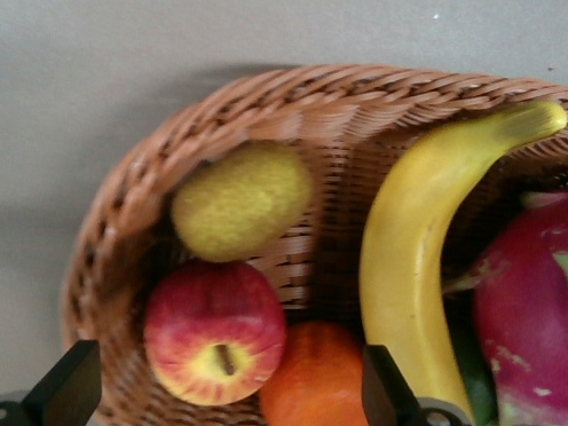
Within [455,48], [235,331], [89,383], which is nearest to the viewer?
[89,383]

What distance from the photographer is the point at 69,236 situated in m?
0.25

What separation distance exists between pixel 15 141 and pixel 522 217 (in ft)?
0.88

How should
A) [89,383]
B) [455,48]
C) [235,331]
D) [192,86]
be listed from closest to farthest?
[89,383]
[235,331]
[192,86]
[455,48]

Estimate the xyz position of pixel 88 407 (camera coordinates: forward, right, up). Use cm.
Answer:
(13.9, -6.3, -6.2)

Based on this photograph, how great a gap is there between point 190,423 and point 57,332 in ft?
0.32

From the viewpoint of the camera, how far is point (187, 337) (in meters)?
0.20

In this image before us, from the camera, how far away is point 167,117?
235 millimetres

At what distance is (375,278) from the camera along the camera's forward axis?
225mm

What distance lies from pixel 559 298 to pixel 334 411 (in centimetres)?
11.8

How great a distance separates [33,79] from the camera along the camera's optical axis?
21.5 centimetres

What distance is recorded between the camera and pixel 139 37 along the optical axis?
0.22 metres

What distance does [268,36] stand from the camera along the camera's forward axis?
232 millimetres

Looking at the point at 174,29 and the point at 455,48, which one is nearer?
the point at 174,29

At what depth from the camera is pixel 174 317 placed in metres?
0.20

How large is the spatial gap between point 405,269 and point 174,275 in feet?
0.37

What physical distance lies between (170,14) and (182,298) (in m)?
0.14

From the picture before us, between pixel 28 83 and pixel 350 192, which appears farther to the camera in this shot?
pixel 350 192

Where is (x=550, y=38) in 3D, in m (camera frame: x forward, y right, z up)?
(0.265, 0.156, 0.103)

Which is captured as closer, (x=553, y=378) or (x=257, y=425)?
(x=553, y=378)

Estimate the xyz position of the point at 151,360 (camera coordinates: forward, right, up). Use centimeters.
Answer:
(20.6, -6.2, -6.9)

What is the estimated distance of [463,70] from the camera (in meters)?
0.26

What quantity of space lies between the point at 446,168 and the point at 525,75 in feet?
0.36
